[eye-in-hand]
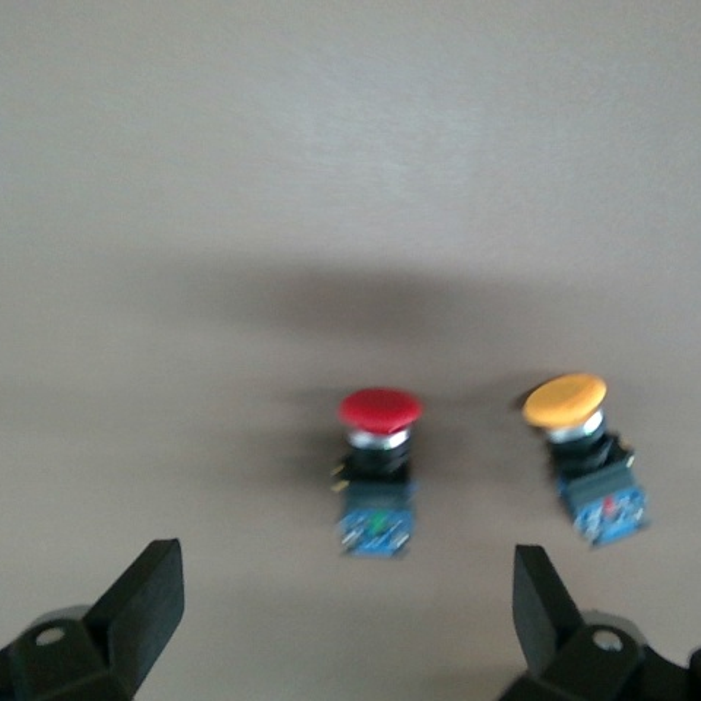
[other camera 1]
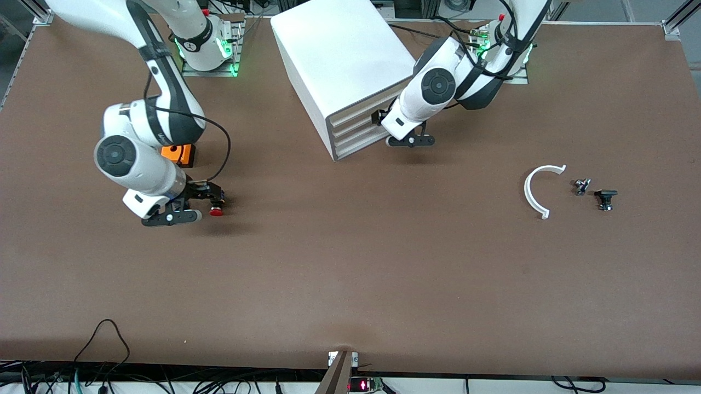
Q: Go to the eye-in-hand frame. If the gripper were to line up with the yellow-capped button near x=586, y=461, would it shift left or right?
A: right
